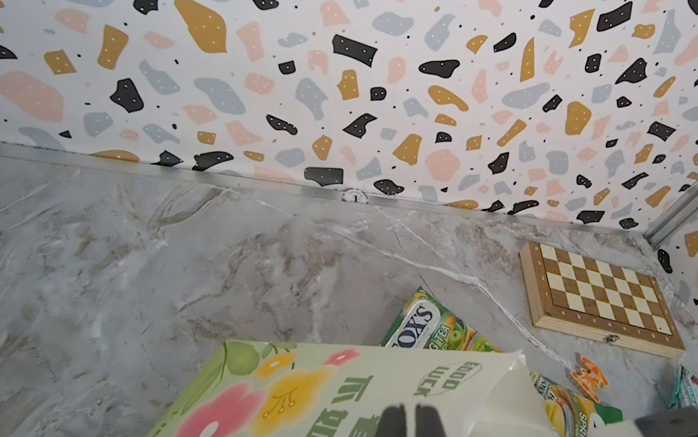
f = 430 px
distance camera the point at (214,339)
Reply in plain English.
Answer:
0.466 meters, roughly.
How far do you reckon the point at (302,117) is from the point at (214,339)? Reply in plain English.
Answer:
It's about 0.264 meters.
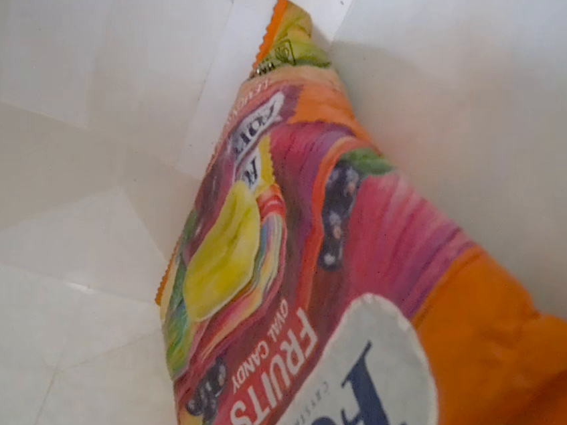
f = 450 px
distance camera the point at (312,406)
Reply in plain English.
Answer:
0.080 meters, roughly.
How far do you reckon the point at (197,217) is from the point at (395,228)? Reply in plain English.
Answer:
It's about 0.097 meters.
